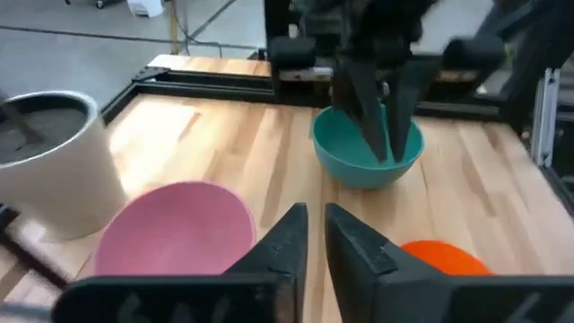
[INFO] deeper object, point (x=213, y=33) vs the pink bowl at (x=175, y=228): Point (x=213, y=33).
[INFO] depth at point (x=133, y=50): 2.76 metres.
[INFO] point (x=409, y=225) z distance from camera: 0.37 metres.
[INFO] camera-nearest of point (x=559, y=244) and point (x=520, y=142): Point (x=559, y=244).
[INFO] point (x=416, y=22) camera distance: 0.23 metres.
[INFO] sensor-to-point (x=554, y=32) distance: 0.43 metres.
